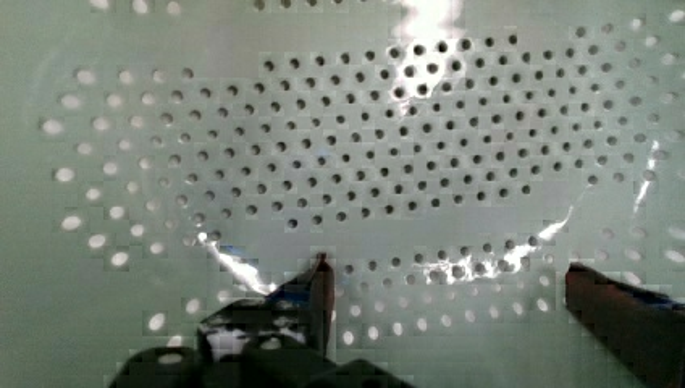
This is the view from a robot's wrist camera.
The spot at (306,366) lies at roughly 3.8 inches from the camera.
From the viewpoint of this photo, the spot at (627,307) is 5.4 inches away.
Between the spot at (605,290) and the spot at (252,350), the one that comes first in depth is the spot at (252,350).
